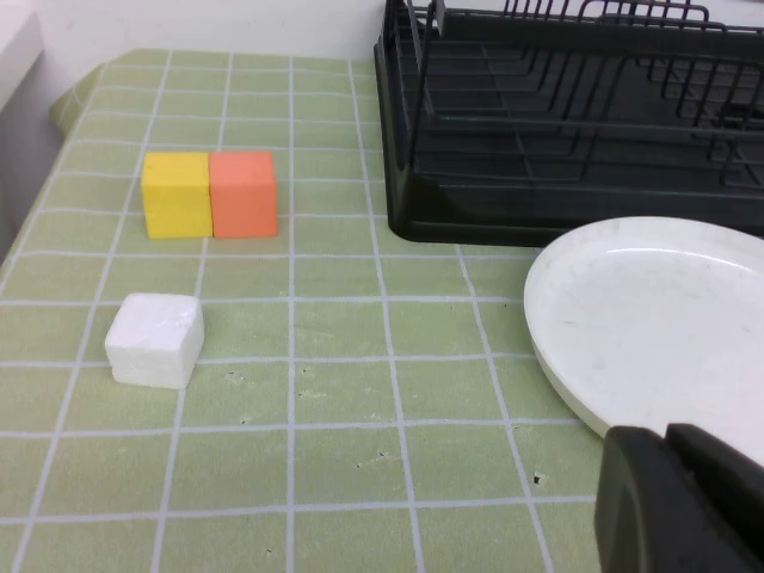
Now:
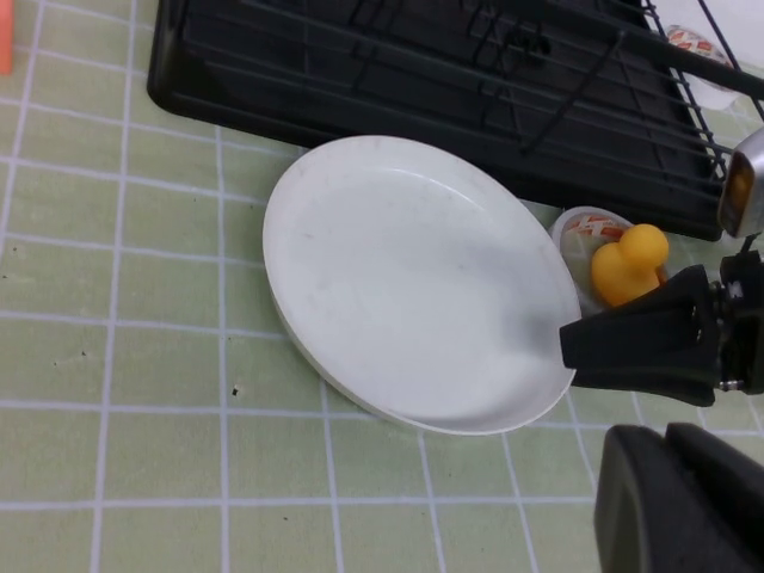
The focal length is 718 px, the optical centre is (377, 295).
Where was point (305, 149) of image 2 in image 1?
[542, 247]
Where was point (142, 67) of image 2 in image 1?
[381, 211]
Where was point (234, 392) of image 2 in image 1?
[536, 480]
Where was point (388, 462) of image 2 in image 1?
hidden
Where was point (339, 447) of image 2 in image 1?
hidden
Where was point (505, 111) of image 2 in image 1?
[743, 173]
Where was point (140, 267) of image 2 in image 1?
[415, 372]
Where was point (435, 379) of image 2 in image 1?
[757, 447]
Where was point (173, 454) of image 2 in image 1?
[489, 547]
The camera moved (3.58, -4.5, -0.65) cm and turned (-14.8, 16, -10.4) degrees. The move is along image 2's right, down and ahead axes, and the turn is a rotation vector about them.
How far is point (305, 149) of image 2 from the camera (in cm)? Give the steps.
In image 1: (542, 247)
Lens distortion: small
Without the rotation = (542, 247) rotated by (14.8, -16, 10.4) degrees = (365, 70)
Shift in y = 70 - 149 = -79 px
Pixels from centre = 70 - 295 = -225 px
Depth = (focal length · move down - pixels from centre · move ahead) / shift = (718 · (-4.5) - (-225) · (-0.65)) / (-79) = (-3231 - 146.25) / (-79) = -3377.25 / (-79) = 42.8 cm
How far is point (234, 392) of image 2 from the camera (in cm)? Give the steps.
In image 1: (536, 480)
Lens distortion: small
Without the rotation = (536, 480) rotated by (14.8, -16, 10.4) degrees = (313, 295)
Shift in y = 295 - 392 = -97 px
Pixels from centre = 295 - 295 = 0 px
Depth = (focal length · move down - pixels from centre · move ahead) / shift = (718 · (-4.5) - 0 · (-0.65)) / (-97) = (-3231 - 0) / (-97) = -3231 / (-97) = 33.3 cm
